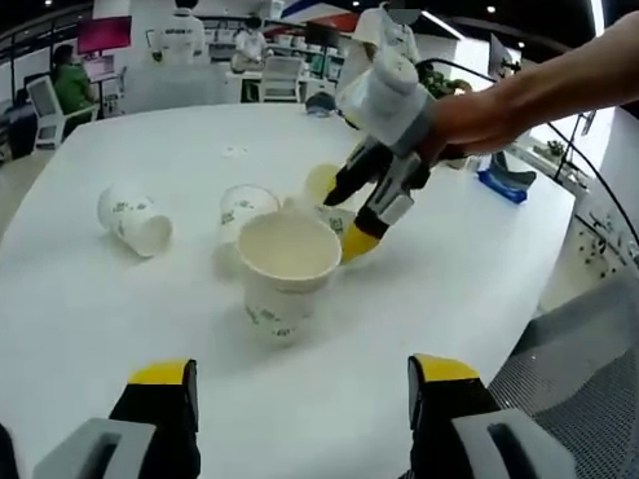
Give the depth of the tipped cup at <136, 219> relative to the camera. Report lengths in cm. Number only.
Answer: 24.6
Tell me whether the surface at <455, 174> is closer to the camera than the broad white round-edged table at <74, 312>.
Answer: Nope.
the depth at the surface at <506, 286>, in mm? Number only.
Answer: 349
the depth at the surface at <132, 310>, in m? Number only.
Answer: 0.218
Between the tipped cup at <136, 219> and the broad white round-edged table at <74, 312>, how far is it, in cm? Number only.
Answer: 12.7
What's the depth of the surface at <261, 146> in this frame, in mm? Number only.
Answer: 612
